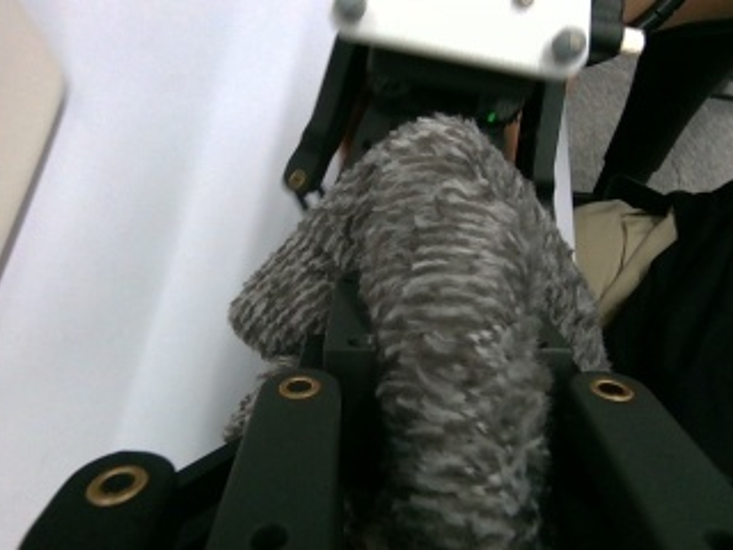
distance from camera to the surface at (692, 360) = 11.9 in
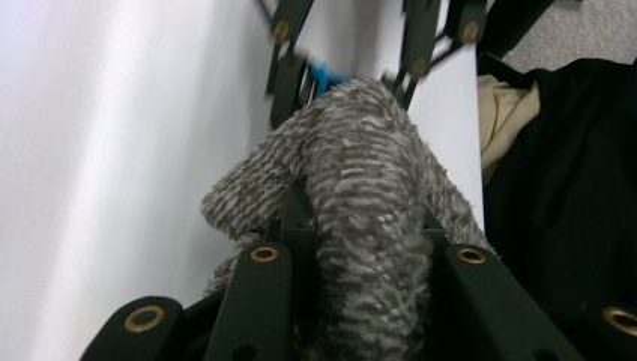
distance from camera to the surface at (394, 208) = 2.7 in
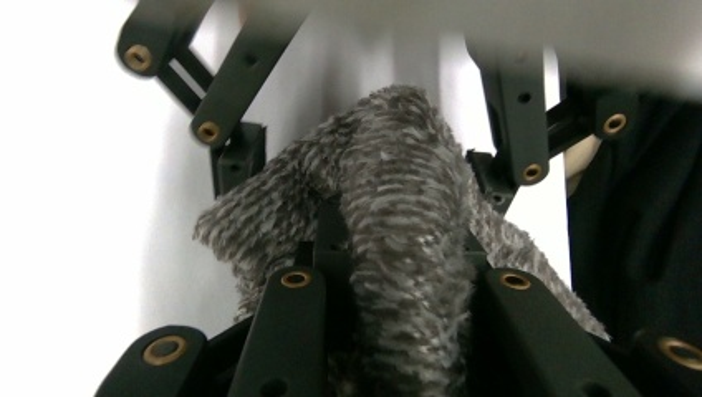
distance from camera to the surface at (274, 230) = 3.5 in
